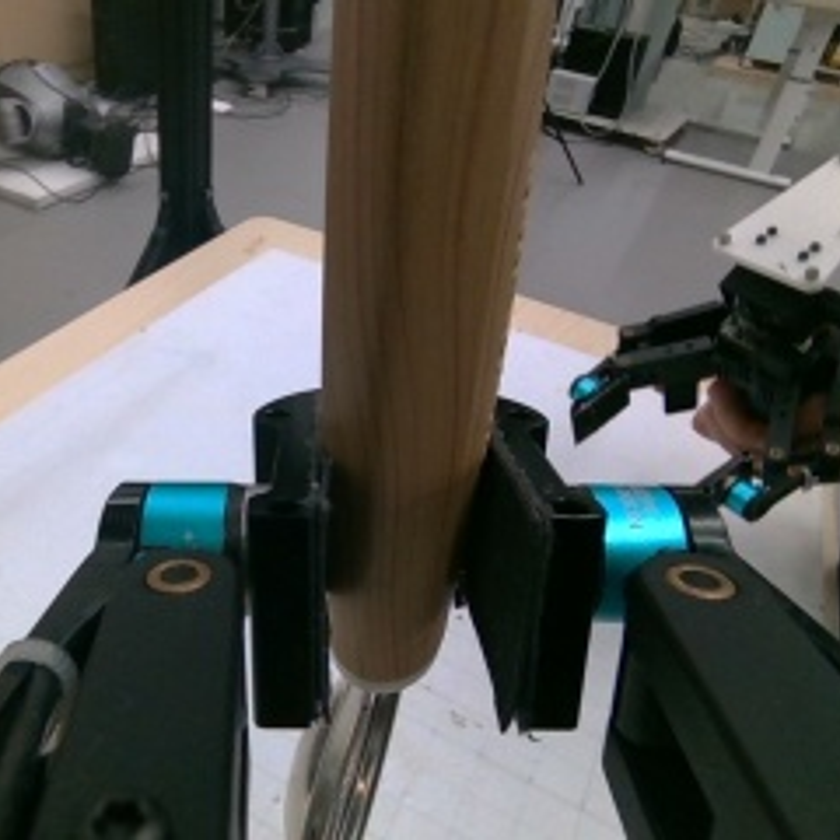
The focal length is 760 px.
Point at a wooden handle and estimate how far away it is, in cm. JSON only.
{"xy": [439, 61], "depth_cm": 6.5}
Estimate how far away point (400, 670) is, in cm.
10.2
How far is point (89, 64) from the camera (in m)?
3.07
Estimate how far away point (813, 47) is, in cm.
283.6
